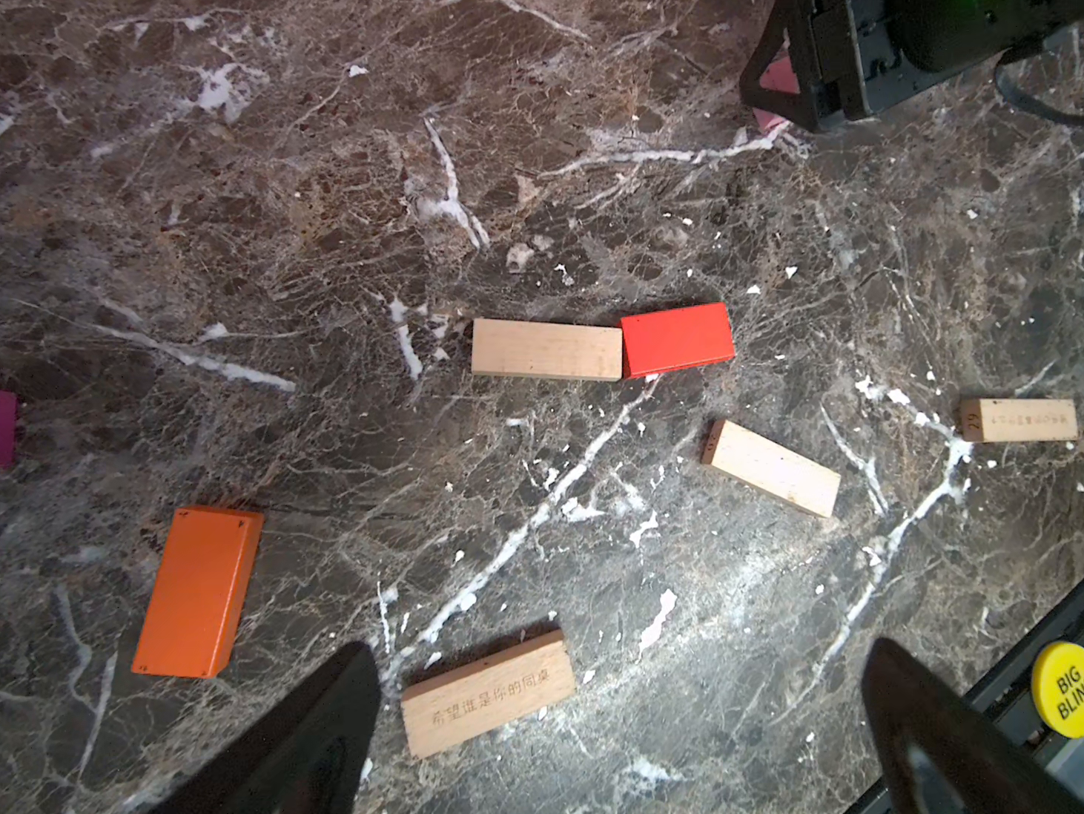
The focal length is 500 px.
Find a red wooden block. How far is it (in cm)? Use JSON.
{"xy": [678, 340], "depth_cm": 26.6}
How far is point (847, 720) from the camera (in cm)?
27.6
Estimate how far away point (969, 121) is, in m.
0.351
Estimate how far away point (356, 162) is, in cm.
25.5
